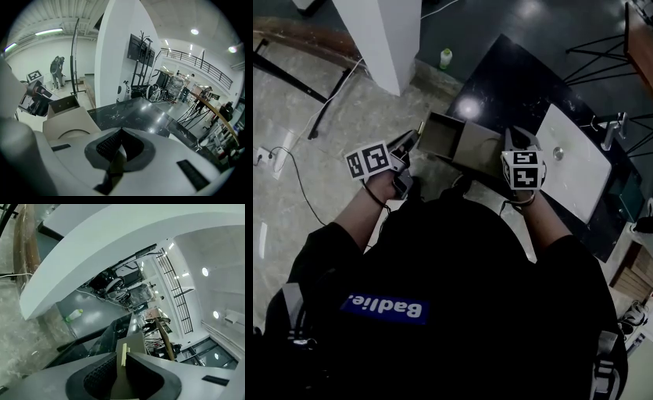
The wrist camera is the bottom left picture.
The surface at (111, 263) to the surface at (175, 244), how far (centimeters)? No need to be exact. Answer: About 772 centimeters apart.
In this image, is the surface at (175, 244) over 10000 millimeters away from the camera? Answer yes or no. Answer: no
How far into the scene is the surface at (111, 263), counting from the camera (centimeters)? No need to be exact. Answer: Roughly 54 centimeters from the viewpoint.
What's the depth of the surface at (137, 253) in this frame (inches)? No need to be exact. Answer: I'd say 73 inches.
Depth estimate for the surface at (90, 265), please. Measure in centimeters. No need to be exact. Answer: 44 centimeters from the camera.
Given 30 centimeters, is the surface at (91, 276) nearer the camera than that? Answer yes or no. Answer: no
